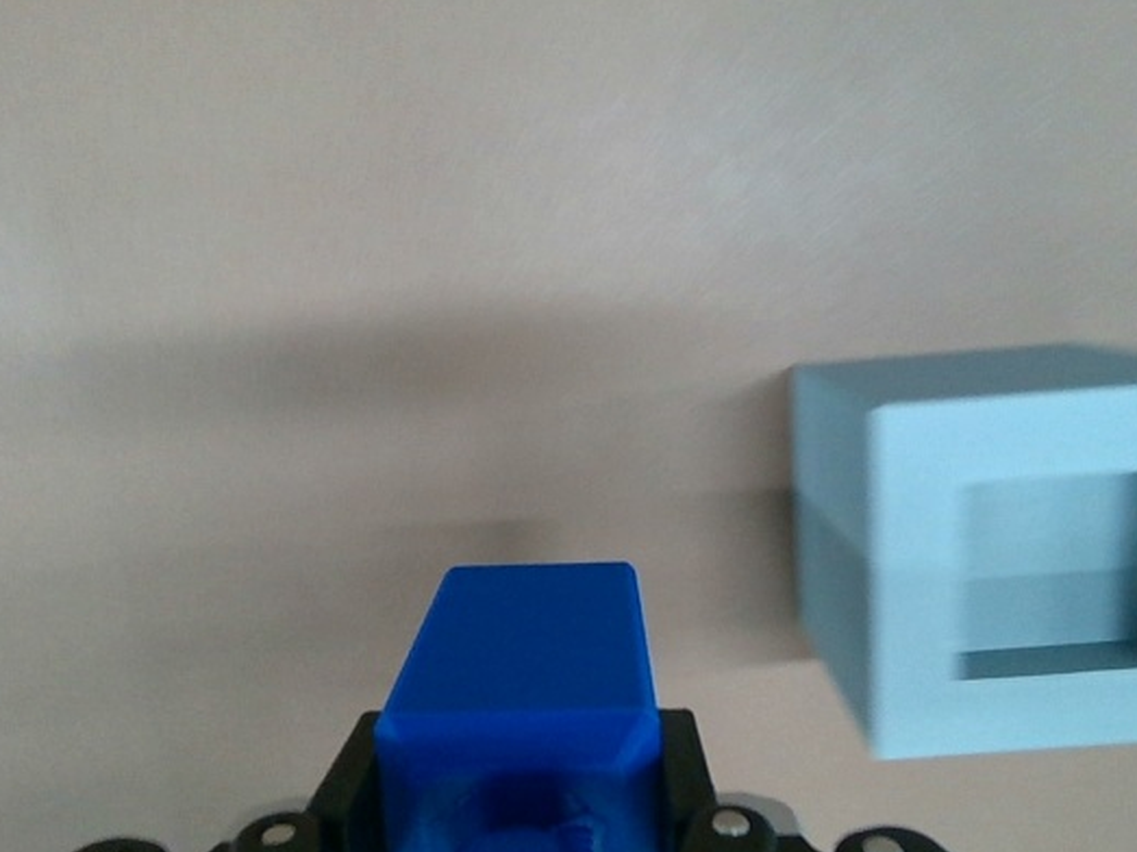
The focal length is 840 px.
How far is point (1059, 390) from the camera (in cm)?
19.7
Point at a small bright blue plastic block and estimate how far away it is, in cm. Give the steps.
Position in the image: (520, 740)
Edge pixels: (382, 767), (658, 761)
Size in pixels = sqrt((658 - 382)**2 + (767 - 761)**2) = 276 px
Real size ~ 4.4 cm
Distance from the camera = focal length * real size / size in pixels = 840 * 4.4 / 276 = 13.4 cm
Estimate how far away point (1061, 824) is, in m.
0.305
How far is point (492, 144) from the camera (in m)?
0.256
